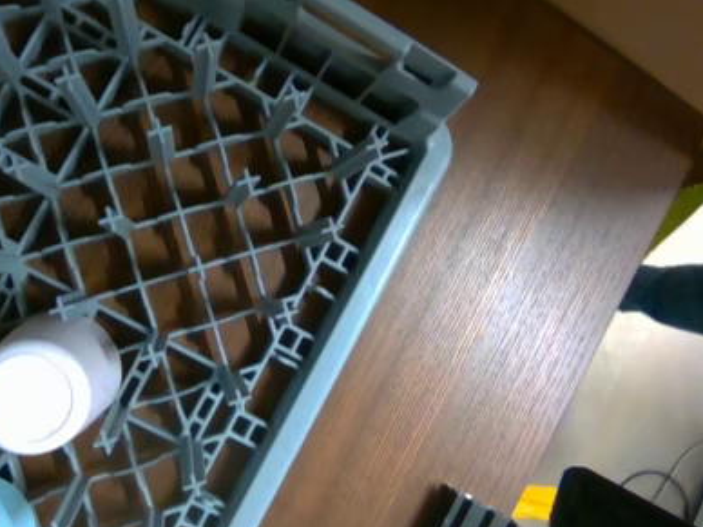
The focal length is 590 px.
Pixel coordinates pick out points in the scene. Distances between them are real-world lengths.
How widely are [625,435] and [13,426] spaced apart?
145.9 centimetres

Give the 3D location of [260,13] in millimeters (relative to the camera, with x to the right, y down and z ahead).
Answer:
(-56, -152, 357)

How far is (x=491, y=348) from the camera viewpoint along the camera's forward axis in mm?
457

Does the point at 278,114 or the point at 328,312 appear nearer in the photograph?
the point at 278,114

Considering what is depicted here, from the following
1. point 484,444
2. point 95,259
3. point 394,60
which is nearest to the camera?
point 394,60

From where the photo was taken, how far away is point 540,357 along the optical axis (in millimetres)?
469

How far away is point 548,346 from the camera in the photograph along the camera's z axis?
471mm

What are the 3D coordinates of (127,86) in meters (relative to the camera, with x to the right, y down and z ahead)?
(-0.146, -0.116, 0.370)

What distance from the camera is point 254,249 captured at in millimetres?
391

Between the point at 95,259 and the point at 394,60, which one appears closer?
the point at 394,60

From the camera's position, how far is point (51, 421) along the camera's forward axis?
0.880 ft

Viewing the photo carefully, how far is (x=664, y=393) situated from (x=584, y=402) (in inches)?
8.26

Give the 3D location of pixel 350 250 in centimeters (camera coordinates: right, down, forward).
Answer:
(-0.2, -0.8, 40.6)

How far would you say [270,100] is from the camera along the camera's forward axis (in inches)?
15.19

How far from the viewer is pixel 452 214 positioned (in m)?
0.447

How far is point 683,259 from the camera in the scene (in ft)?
4.881

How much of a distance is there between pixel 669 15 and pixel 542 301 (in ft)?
0.692

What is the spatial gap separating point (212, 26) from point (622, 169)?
32.7 cm

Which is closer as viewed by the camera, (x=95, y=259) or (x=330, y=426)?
(x=95, y=259)

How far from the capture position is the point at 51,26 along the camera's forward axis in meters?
0.352

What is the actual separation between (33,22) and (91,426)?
26.3cm

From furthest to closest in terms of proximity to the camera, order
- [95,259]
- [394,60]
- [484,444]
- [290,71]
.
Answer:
1. [484,444]
2. [290,71]
3. [95,259]
4. [394,60]

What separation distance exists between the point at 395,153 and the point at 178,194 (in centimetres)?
15.1
